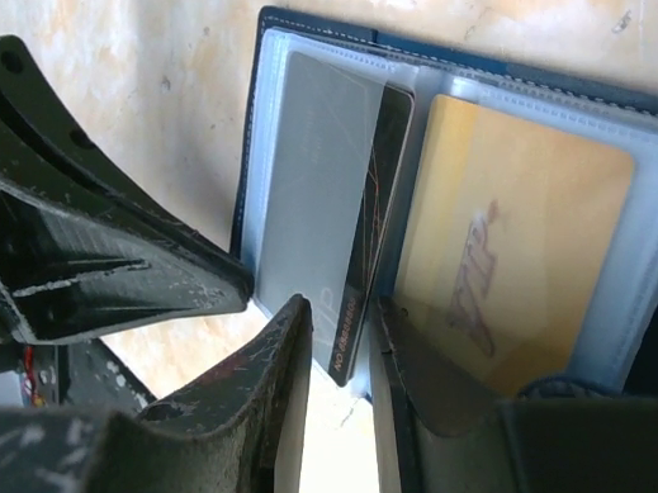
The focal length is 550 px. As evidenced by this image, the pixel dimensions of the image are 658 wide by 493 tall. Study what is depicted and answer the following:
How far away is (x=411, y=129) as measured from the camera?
13.1 centimetres

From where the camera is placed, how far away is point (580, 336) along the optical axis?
10.3cm

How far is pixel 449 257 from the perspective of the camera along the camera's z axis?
5.06 inches

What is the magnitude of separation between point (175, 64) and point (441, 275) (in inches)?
6.80

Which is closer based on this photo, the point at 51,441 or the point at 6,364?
the point at 51,441

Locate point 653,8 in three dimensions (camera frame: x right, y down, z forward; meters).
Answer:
(0.061, -0.045, 0.098)

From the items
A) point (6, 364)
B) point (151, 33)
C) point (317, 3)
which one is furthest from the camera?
point (6, 364)

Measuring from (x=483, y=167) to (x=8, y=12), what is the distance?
49.0 cm

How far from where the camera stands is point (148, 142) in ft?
0.90

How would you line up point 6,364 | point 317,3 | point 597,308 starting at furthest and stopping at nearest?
point 6,364 > point 317,3 > point 597,308

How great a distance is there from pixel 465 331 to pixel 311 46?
93 mm

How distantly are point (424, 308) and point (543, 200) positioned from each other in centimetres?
4.3

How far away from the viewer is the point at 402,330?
0.377 feet

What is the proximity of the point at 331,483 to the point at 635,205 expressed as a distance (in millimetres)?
144

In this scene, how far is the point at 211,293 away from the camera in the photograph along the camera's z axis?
7.62 inches

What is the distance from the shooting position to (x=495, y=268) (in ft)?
0.39

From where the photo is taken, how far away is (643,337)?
100 millimetres

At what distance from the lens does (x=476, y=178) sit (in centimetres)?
12.0

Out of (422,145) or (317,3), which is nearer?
(422,145)

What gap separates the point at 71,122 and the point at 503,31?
15.1 centimetres

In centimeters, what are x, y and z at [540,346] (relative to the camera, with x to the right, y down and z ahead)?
(4.4, 2.1, 11.1)

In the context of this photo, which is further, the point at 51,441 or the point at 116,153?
the point at 116,153

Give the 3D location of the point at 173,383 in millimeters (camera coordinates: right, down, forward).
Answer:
(-78, 69, 283)
